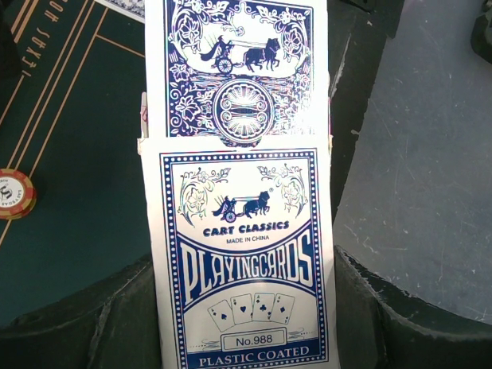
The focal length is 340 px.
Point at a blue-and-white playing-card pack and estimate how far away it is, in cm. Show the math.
Pixel: (236, 153)
Edges: (145, 192), (328, 186)
Span in the image = sqrt((328 - 145)^2 + (192 - 186)^2) = 183 px
Physical span: about 6.2 cm
Depth = focal length * physical span / span in the image = 340 * 6.2 / 183 = 11.5 cm
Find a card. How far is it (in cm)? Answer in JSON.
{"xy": [283, 309], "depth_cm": 11.9}
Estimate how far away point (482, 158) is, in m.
0.48
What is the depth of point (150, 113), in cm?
10.7
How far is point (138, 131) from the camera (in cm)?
34.7
